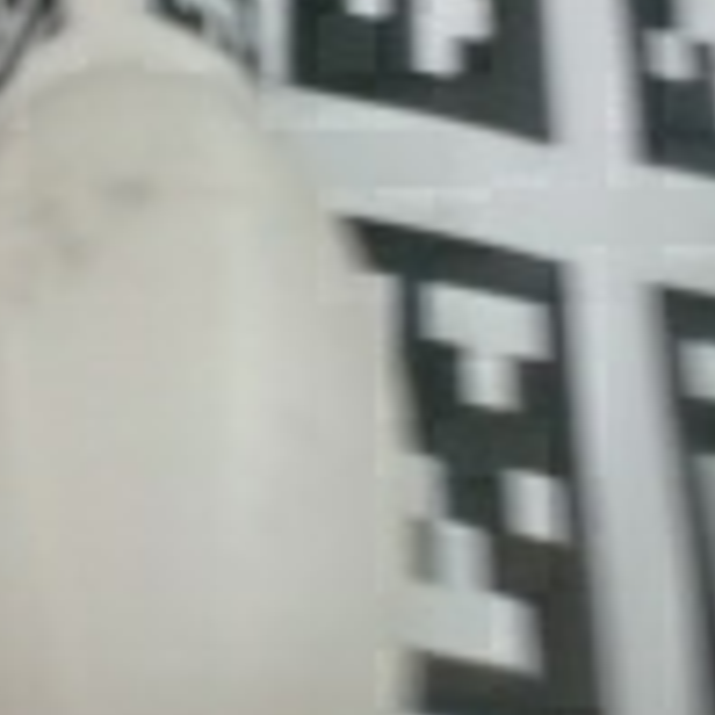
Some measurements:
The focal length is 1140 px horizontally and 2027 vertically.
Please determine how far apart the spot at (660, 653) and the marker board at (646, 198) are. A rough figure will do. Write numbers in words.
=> Five centimetres
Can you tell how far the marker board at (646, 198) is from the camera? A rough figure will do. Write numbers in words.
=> Nineteen centimetres
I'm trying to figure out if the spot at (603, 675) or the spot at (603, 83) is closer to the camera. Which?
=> The spot at (603, 675)
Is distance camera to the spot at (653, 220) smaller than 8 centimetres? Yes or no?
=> No
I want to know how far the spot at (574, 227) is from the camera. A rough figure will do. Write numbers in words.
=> Eighteen centimetres
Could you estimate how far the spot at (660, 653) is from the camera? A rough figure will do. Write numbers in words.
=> Sixteen centimetres
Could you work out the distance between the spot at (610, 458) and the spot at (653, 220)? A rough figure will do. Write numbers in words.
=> Three centimetres
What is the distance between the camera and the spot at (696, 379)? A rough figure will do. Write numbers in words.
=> Eighteen centimetres
